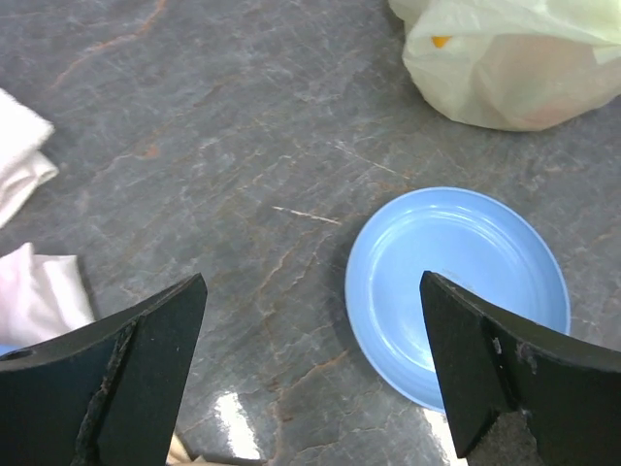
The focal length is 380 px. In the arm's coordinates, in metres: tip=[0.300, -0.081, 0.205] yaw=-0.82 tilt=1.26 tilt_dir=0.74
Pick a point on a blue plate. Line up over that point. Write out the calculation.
Blue plate: pixel (451, 232)
Spot straight below the gripper: (302, 338)
Offset right in the picture ≈ 0.142 m
Offset up in the picture ≈ 0.099 m
Picture right, in the arm's axes = (cos(yaw), sin(yaw)) = (cos(-0.82), sin(-0.82)) = (0.682, -0.731)
Picture up, in the arm's axes = (-sin(yaw), cos(yaw)) = (0.731, 0.682)
Move = offset right × picture right + offset up × picture up = 0.142 × (0.682, -0.731) + 0.099 × (0.731, 0.682) = (0.169, -0.036) m
Goal = tip + move = (0.300, -0.081) + (0.169, -0.036) = (0.469, -0.117) m
Distance to move = √(0.169² + (-0.036)²) = 0.173 m
Lined up before the move (within 0.02 m)? 0.173 ≥ 0.02, so no
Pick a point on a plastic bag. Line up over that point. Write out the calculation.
Plastic bag: pixel (518, 65)
Spot straight below the gripper: (302, 338)
Offset right in the picture ≈ 0.177 m
Offset up in the picture ≈ 0.213 m
Picture right, in the arm's axes = (cos(yaw), sin(yaw)) = (cos(-0.82), sin(-0.82)) = (0.682, -0.731)
Picture up, in the arm's axes = (-sin(yaw), cos(yaw)) = (0.731, 0.682)
Move = offset right × picture right + offset up × picture up = 0.177 × (0.682, -0.731) + 0.213 × (0.731, 0.682) = (0.276, 0.016) m
Goal = tip + move = (0.300, -0.081) + (0.276, 0.016) = (0.576, -0.065) m
Distance to move = √(0.276² + 0.016²) = 0.276 m
Lined up before the move (within 0.02 m)? 0.276 ≥ 0.02, so no
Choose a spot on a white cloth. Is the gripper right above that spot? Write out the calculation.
White cloth: pixel (26, 169)
Spot straight below the gripper: (302, 338)
Offset right in the picture ≈ -0.247 m
Offset up in the picture ≈ 0.138 m
Picture right, in the arm's axes = (cos(yaw), sin(yaw)) = (cos(-0.82), sin(-0.82)) = (0.682, -0.731)
Picture up, in the arm's axes = (-sin(yaw), cos(yaw)) = (0.731, 0.682)
Move = offset right × picture right + offset up × picture up = -0.247 × (0.682, -0.731) + 0.138 × (0.731, 0.682) = (-0.068, 0.275) m
Goal = tip + move = (0.300, -0.081) + (-0.068, 0.275) = (0.232, 0.194) m
Distance to move = √((-0.068)² + 0.275²) = 0.283 m
Lined up (within 0.02 m)? 0.283 ≥ 0.02, so no
